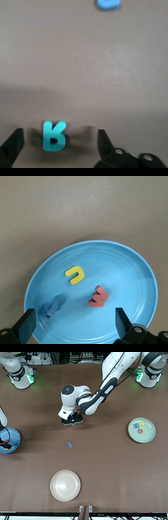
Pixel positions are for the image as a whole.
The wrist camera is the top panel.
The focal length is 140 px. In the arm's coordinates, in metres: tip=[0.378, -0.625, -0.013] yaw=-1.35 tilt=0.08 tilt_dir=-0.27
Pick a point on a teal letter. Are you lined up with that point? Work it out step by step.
Teal letter: pixel (54, 136)
Spot straight below the gripper: (60, 136)
Error right in the picture ≈ -0.007 m
Error up in the picture ≈ 0.005 m
Picture right, in the arm's axes = (cos(yaw), sin(yaw)) = (cos(-1.35), sin(-1.35)) = (0.219, -0.976)
Picture up, in the arm's axes = (-sin(yaw), cos(yaw)) = (0.976, 0.219)
Move = error right × picture right + error up × picture up = -0.007 × (0.219, -0.976) + 0.005 × (0.976, 0.219) = (0.003, 0.008) m
Goal = tip + move = (0.378, -0.625) + (0.003, 0.008) = (0.381, -0.617) m
Distance to move = √(0.003² + 0.008²) = 0.009 m
Lined up (within 0.02 m)? 0.009 < 0.02, so yes
